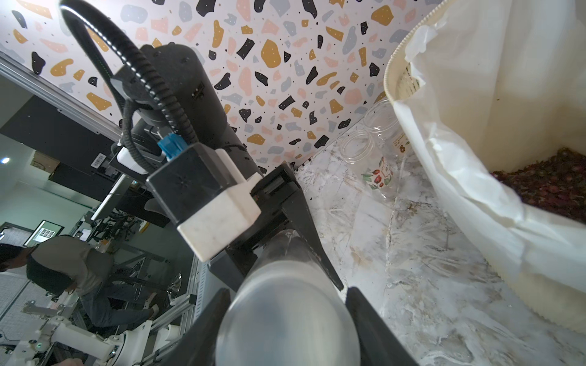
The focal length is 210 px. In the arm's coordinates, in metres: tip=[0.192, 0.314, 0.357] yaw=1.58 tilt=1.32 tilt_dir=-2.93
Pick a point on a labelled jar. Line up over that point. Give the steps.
Labelled jar: pixel (369, 164)
Where the gripper would land: (290, 298)
Offset right in the image ~ 0.026 m
Offset up in the image ~ 0.259 m
Image right, in the arm's axes = (cos(yaw), sin(yaw)) = (cos(1.58), sin(1.58)) = (-0.009, 1.000)
Image up, in the arm's axes = (-sin(yaw), cos(yaw)) = (-1.000, -0.009)
Move = offset right * image right + offset up * image up = 0.026 * (-0.009, 1.000) + 0.259 * (-1.000, -0.009) = (-0.259, 0.024) m
New position = tip + move = (0.192, 0.314) + (-0.259, 0.024) = (-0.067, 0.338) m
Length of the move = sqrt((-0.259)**2 + 0.024**2) = 0.260 m
Lined up already (within 0.02 m)? 0.260 >= 0.02, so no
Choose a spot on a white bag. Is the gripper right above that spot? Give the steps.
White bag: pixel (491, 60)
Where the gripper would land: (290, 298)
Offset right in the image ~ 0.188 m
Offset up in the image ~ 0.208 m
Image right, in the arm's axes = (cos(yaw), sin(yaw)) = (cos(1.58), sin(1.58)) = (-0.009, 1.000)
Image up, in the arm's axes = (-sin(yaw), cos(yaw)) = (-1.000, -0.009)
Move = offset right * image right + offset up * image up = 0.188 * (-0.009, 1.000) + 0.208 * (-1.000, -0.009) = (-0.210, 0.186) m
New position = tip + move = (0.192, 0.314) + (-0.210, 0.186) = (-0.018, 0.500) m
Length of the move = sqrt((-0.210)**2 + 0.186**2) = 0.281 m
Lined up (within 0.02 m)? 0.281 >= 0.02, so no
